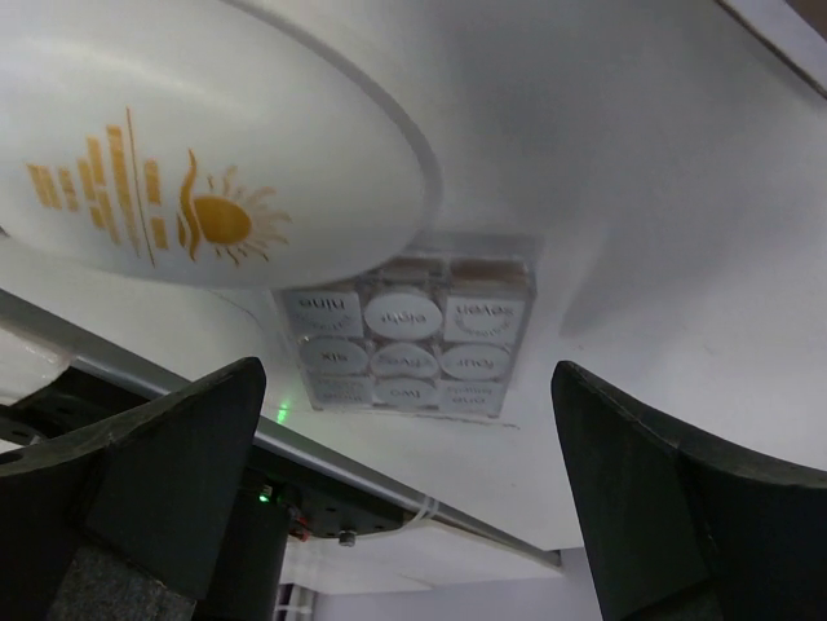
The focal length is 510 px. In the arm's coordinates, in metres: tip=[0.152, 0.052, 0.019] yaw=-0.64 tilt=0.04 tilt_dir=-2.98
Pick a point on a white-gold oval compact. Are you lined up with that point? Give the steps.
White-gold oval compact: at (194, 142)
Spot straight below the gripper: (405, 367)
Offset right in the picture ≈ -0.030 m
Offset up in the picture ≈ 0.082 m
Picture right, in the arm's axes = (cos(yaw), sin(yaw)) = (cos(-0.64), sin(-0.64)) = (0.802, -0.597)
Picture up, in the arm's axes = (-sin(yaw), cos(yaw)) = (0.597, 0.802)
Move = offset right · picture right + offset up · picture up = -0.030 · (0.802, -0.597) + 0.082 · (0.597, 0.802) = (0.025, 0.084) m
Goal = tip + move = (0.152, 0.052) + (0.025, 0.084) = (0.177, 0.136) m
Length of the move = √(0.025² + 0.084²) = 0.088 m
Lined up (within 0.02 m)? 0.088 ≥ 0.02, so no
